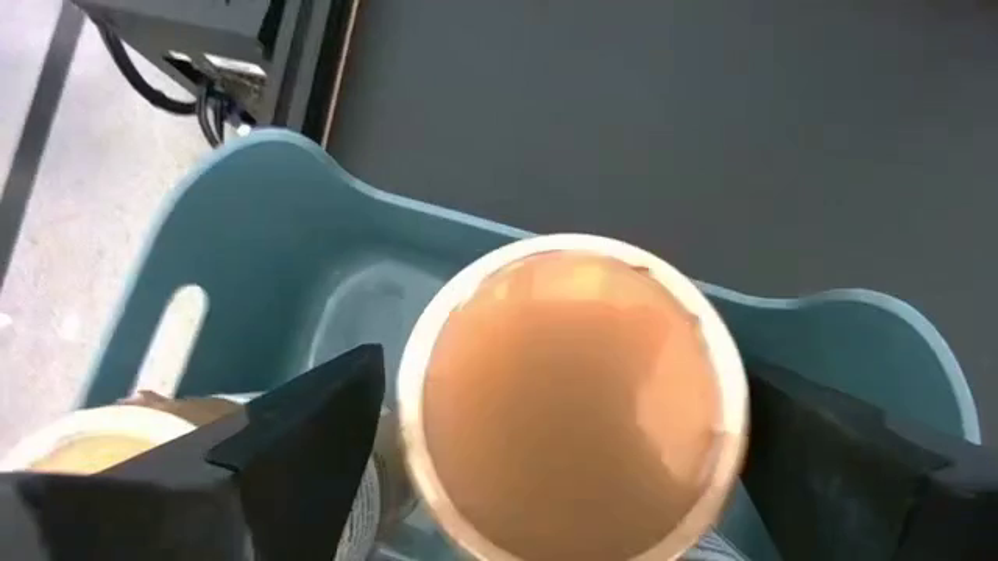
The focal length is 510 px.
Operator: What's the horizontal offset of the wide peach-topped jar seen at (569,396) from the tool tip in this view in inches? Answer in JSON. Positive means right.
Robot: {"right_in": 0.1}
